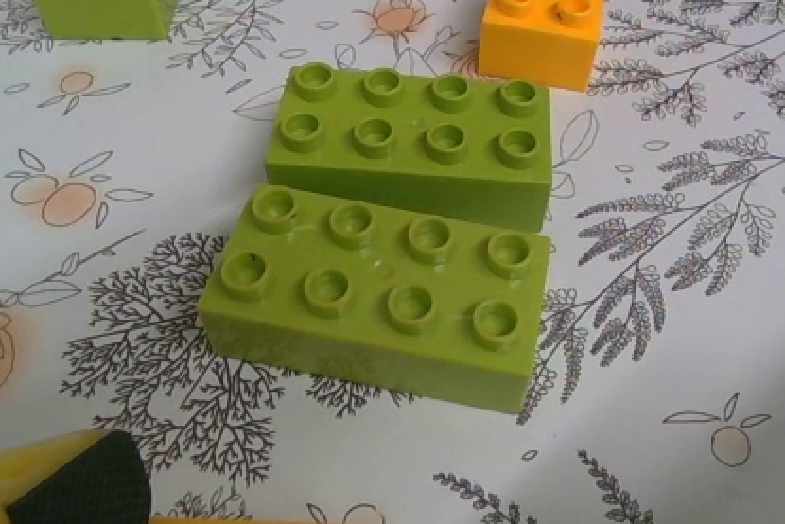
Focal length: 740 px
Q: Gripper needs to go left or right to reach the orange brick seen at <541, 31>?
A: right
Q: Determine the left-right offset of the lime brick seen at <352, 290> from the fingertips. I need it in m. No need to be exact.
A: left: 0.03 meters
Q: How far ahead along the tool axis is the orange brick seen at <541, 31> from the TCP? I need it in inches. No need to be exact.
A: about 5 inches
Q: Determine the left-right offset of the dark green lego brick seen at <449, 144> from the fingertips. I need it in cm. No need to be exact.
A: left: 1 centimeter
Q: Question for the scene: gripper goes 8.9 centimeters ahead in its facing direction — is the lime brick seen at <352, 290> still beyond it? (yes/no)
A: no
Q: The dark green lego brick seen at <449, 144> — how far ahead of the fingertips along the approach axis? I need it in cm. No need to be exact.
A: about 9 centimeters
